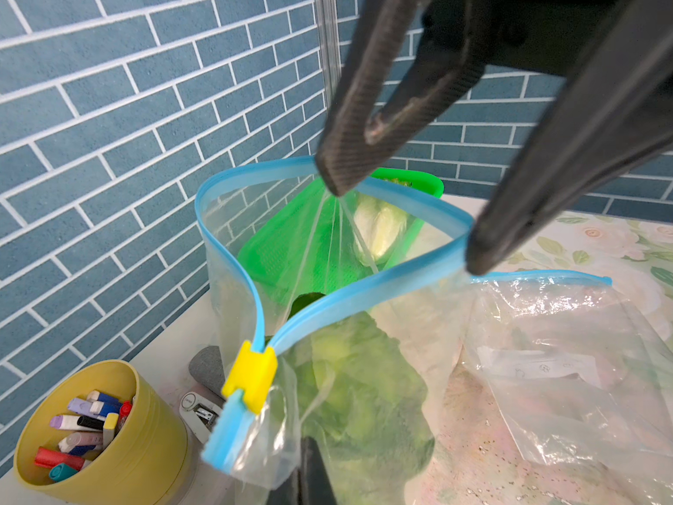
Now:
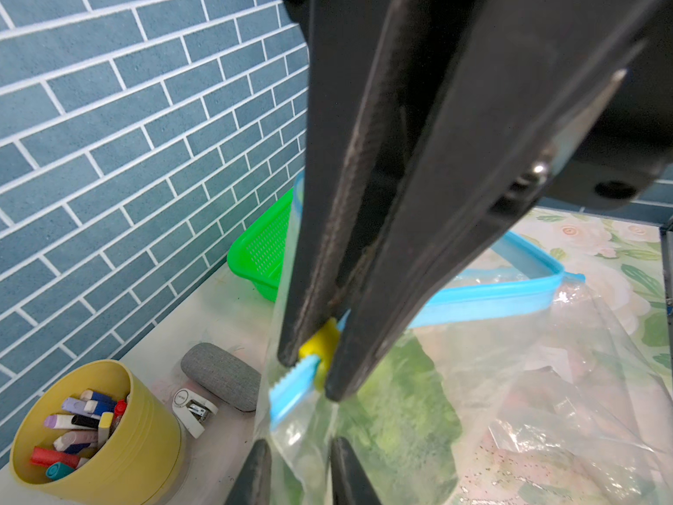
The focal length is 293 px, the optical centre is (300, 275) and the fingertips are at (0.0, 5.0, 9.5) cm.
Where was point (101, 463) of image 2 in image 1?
[104, 465]
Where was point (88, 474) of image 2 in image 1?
[90, 477]
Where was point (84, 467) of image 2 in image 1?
[87, 469]
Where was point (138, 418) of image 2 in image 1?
[143, 420]
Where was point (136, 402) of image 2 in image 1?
[142, 403]
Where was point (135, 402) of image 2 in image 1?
[140, 403]
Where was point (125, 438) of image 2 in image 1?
[130, 440]
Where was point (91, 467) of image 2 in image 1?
[94, 469]
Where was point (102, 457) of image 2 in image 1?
[105, 460]
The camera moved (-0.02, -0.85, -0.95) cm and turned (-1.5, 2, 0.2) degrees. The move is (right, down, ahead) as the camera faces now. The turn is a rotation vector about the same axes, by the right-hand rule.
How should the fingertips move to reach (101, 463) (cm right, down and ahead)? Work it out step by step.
Same point in image 1: (104, 465)
Lens distortion: small
Without the rotation = (104, 465) rotated by (1.5, -2, -0.2) degrees = (93, 459)
Shift in x = 93 − 101 = -8 px, too small to triangulate
Depth ≈ 26.1 cm
Right of the camera ≈ -17.8 cm
Down from the camera ≈ 15.6 cm
Offset = (right, down, depth) − fingertips = (-17.8, 15.6, 26.1) − (0.0, 5.0, 9.5) = (-17.8, 10.6, 16.6) cm
Between the fingers? no
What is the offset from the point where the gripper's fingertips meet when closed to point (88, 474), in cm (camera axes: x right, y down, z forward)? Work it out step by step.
Same point in image 1: (90, 477)
Lens distortion: small
Without the rotation = (90, 477) rotated by (1.5, -2, -0.2) degrees = (79, 472)
Shift in x = 79 − 88 = -9 px, too small to triangulate
Depth ≈ 25.6 cm
Right of the camera ≈ -18.6 cm
Down from the camera ≈ 16.2 cm
Offset = (right, down, depth) − fingertips = (-18.6, 16.2, 25.6) − (0.0, 5.0, 9.5) = (-18.6, 11.2, 16.1) cm
Between the fingers? no
